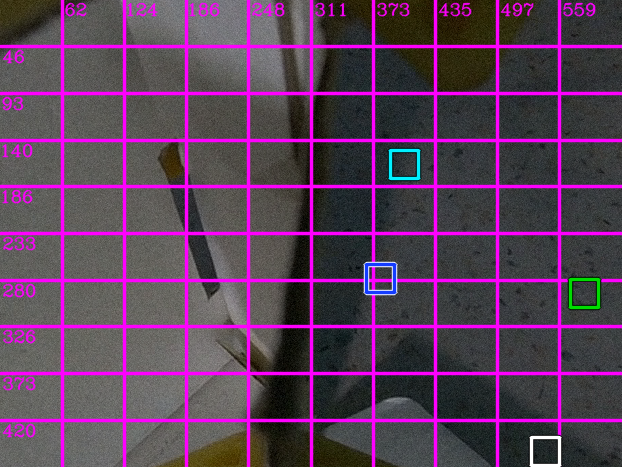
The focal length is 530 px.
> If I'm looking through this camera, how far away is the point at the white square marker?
approximately 0.140 m
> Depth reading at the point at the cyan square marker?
approximately 0.197 m
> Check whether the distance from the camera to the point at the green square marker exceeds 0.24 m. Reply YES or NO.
NO
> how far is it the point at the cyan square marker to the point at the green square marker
approximately 0.072 m
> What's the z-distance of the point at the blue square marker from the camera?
approximately 0.171 m
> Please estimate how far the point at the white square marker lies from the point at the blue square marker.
approximately 0.065 m
